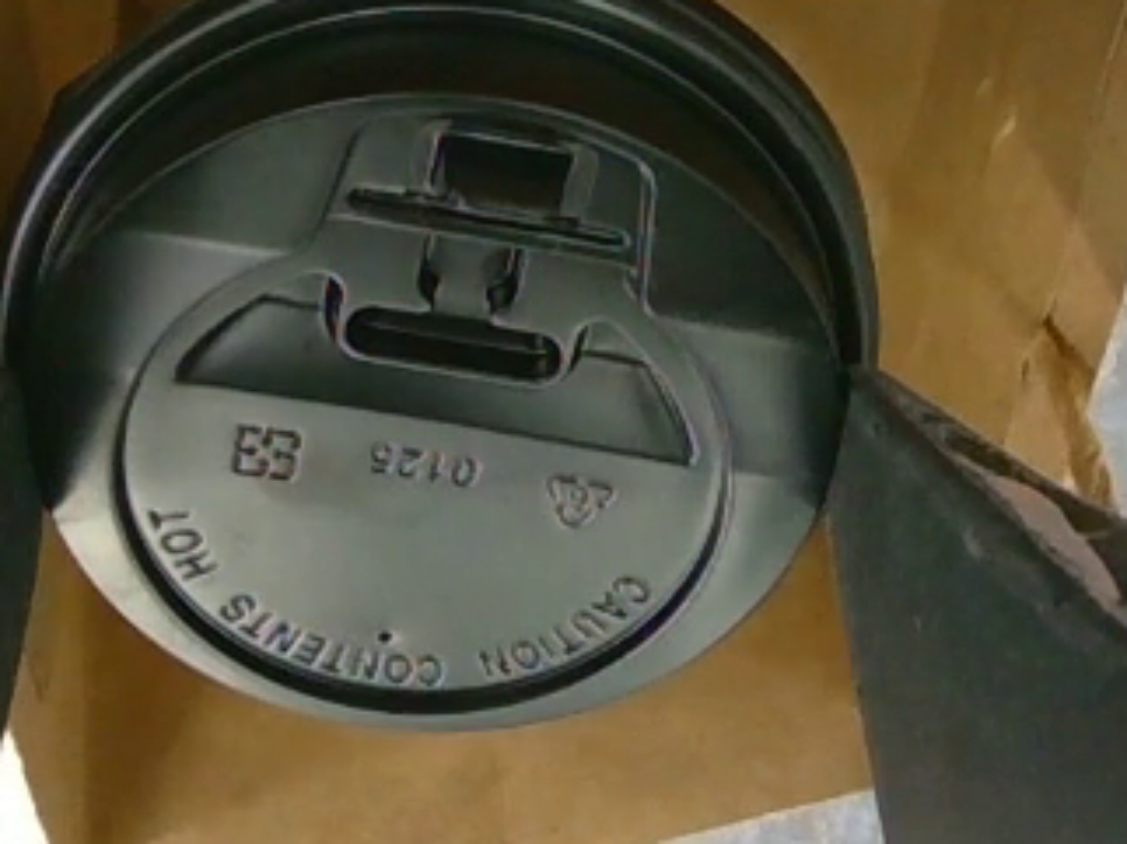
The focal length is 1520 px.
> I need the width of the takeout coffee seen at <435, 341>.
0.084 m
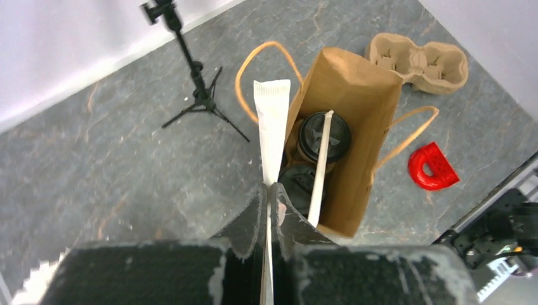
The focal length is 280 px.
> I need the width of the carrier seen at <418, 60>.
0.088 m
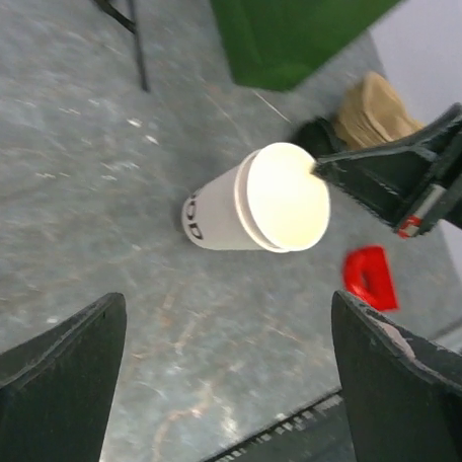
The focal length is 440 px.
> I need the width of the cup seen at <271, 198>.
0.077 m
